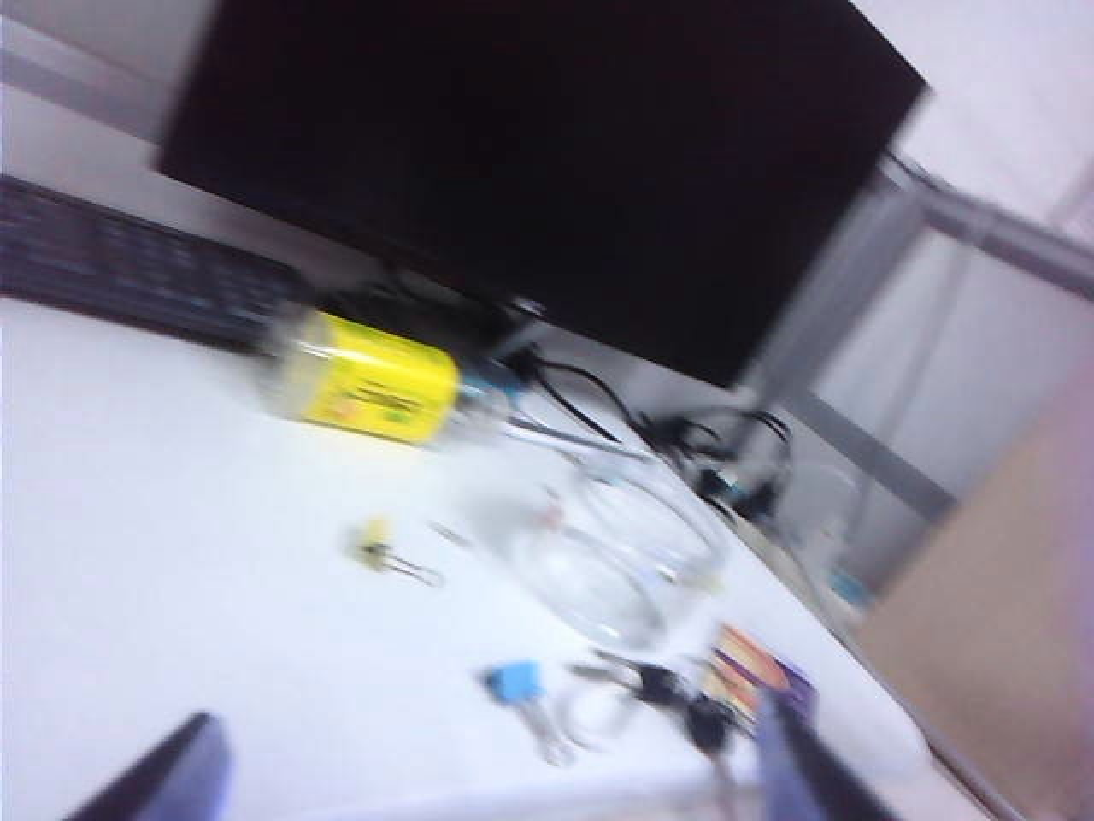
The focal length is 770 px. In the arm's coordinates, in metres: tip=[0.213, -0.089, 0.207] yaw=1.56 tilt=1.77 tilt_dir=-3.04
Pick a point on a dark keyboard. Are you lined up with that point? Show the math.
Dark keyboard: at (120, 265)
Where the gripper would land if it went straight down: below the image
Gap right in the image ≈ -0.225 m
Gap up in the image ≈ 0.369 m
Image right, in the arm's axes = (cos(yaw), sin(yaw)) = (cos(1.56), sin(1.56)) = (0.011, 1.000)
Image up, in the arm's axes = (-sin(yaw), cos(yaw)) = (-1.000, 0.011)
Move = gap right * image right + gap up * image up = -0.225 * (0.011, 1.000) + 0.369 * (-1.000, 0.011) = (-0.371, -0.221) m
New position = tip + move = (0.213, -0.089) + (-0.371, -0.221) = (-0.158, -0.310) m
Distance to move = sqrt((-0.371)^2 + (-0.221)^2) = 0.432 m
Lined up (within 0.02 m)? 0.432 >= 0.02, so no
